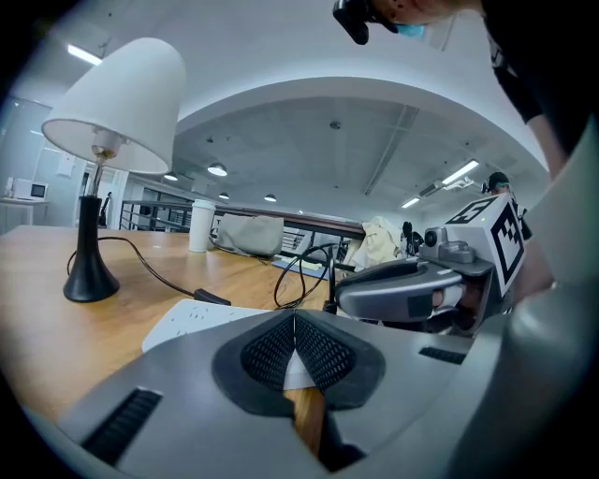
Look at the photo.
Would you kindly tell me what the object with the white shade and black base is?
It is a table lamp.
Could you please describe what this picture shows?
A wide-angle view from a gripper shows a wooden table with a lamp, a white cup, a grey bag and some cables in a bright indoor space, with another gripper-like device on the right.
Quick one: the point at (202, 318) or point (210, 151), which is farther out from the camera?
Looking at point (210, 151) and the point at (202, 318), the one further back is point (210, 151).
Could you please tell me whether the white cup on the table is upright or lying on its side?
It is upright.
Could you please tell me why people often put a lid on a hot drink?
A lid helps keep the drink warm and prevents spills.
